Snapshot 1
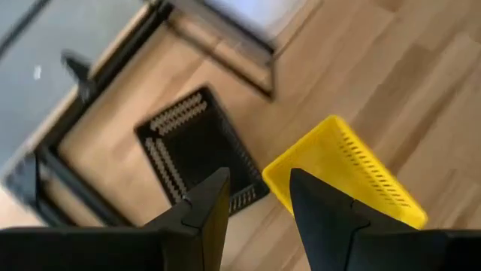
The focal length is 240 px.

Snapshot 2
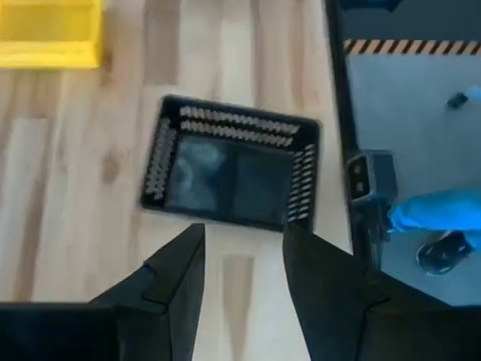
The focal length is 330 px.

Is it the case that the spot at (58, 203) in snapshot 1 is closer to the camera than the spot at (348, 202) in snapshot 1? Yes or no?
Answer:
No
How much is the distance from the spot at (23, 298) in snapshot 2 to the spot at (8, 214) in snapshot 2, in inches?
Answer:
That's roughly 3.3in.
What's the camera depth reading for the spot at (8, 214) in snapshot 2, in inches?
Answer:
The depth is 12.3in.
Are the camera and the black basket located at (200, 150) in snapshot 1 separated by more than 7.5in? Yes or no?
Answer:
Yes
